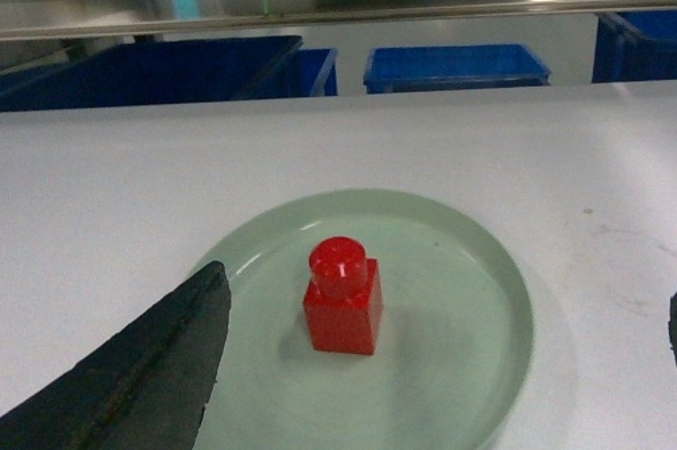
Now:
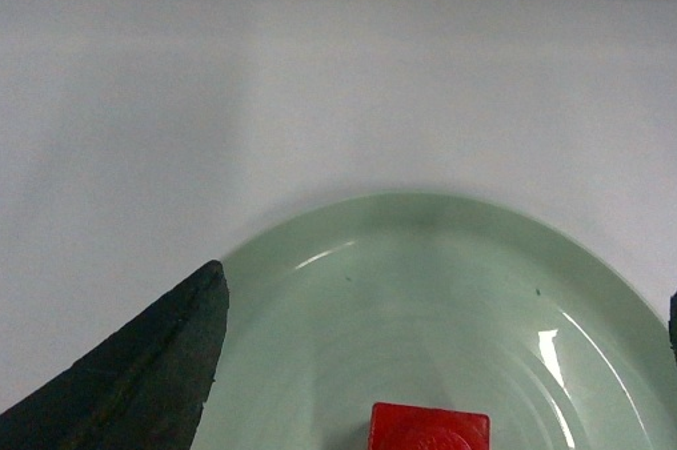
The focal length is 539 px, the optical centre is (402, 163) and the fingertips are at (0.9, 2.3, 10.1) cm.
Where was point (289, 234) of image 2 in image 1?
[286, 212]
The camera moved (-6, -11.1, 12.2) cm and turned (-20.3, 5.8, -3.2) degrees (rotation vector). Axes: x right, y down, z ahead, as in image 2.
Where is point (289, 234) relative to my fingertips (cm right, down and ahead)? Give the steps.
In image 1: (286, 212)
Lens distortion: small
With the camera's turn undone = (286, 212) rotated by (20.3, -5.8, 3.2) degrees = (225, 7)
Disparity in y = 7 - 234 = -227 px
Pixels from centre = 7 - 163 = -156 px
Depth = (focal length × move down - pixels from centre × move ahead) / disparity = (539 × (-11.1) - (-156) × 12.2) / (-227) = (-5982.9 - (-1903.2)) / (-227) = -4079.7 / (-227) = 18.0 cm
Right of the camera = (x - centre x) × depth / focal length = (289 - 402) × 18.0 / 539 = -3.8 cm
Down from the camera = (y - centre y) × depth / focal length = (234 - 163) × 18.0 / 539 = 2.4 cm
Offset = (right, down, depth) - fingertips = (-3.8, 2.4, 18.0) - (0.9, 2.3, 10.1) = (-4.7, 0.1, 7.9) cm
Would the fingertips close on that exact spot? no
